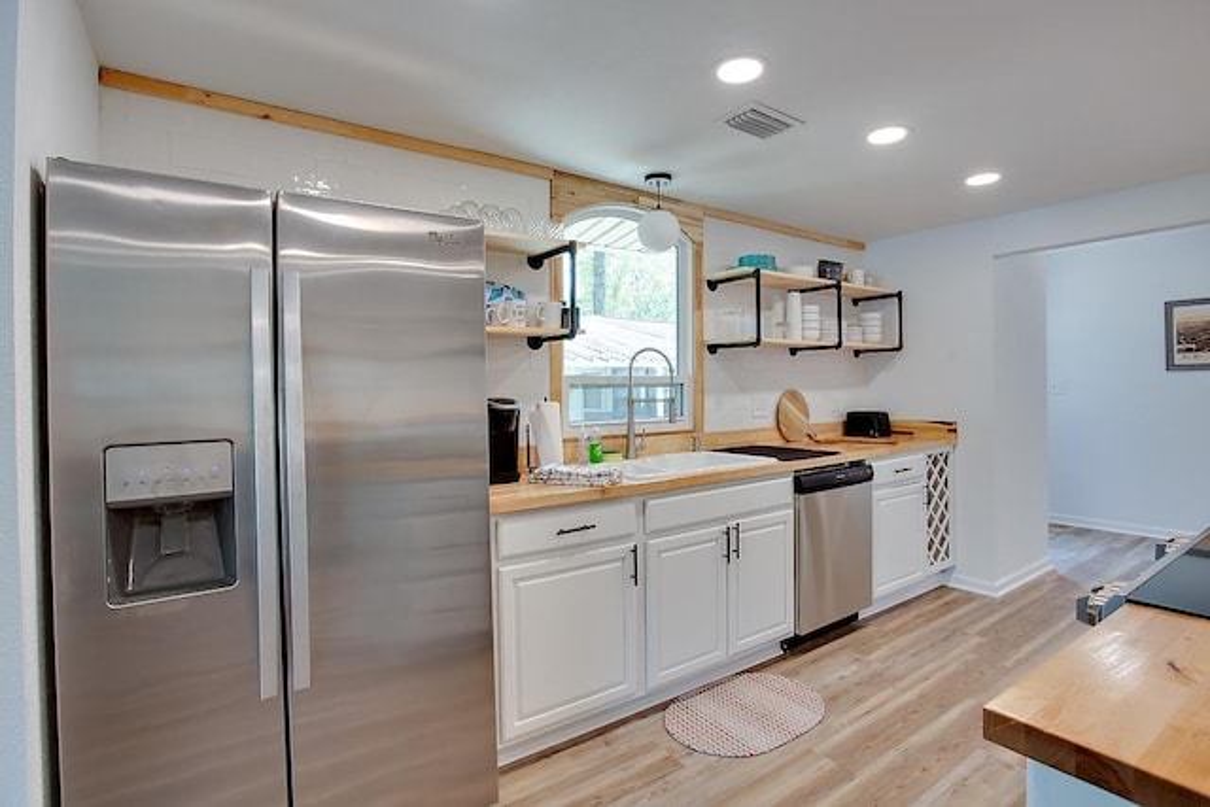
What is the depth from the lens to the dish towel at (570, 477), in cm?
230.7
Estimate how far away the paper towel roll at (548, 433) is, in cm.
257.0
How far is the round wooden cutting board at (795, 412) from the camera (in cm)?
388.9
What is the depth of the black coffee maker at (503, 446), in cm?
234.0
